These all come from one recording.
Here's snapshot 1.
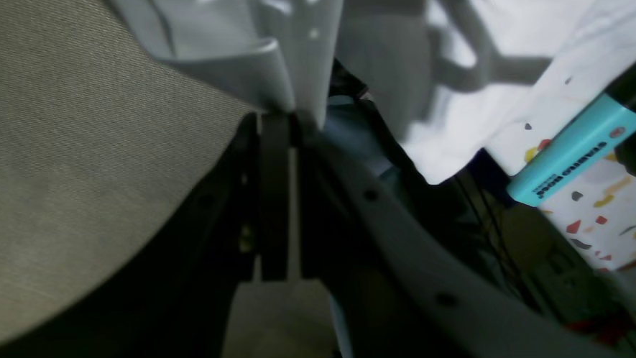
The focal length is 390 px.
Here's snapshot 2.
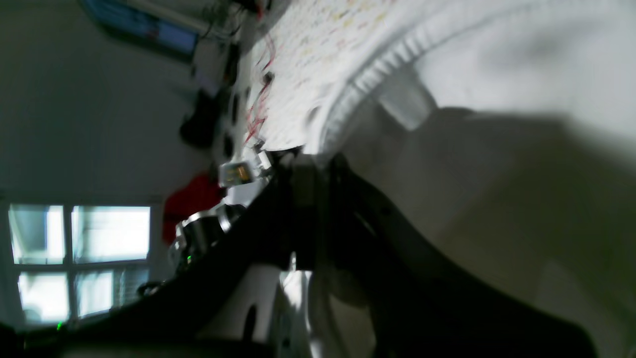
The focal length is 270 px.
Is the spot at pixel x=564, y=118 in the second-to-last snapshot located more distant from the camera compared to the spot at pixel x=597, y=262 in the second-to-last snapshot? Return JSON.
{"result": false}
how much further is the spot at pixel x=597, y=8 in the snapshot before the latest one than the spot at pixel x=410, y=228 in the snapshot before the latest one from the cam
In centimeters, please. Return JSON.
{"result_cm": 11.1}
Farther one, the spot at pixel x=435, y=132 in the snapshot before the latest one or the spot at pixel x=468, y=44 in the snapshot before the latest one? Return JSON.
{"result": "spot at pixel x=435, y=132 in the snapshot before the latest one"}
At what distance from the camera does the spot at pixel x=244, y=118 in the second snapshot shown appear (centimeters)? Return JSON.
{"result_cm": 59.0}
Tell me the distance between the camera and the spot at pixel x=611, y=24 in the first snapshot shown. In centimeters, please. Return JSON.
{"result_cm": 19.4}
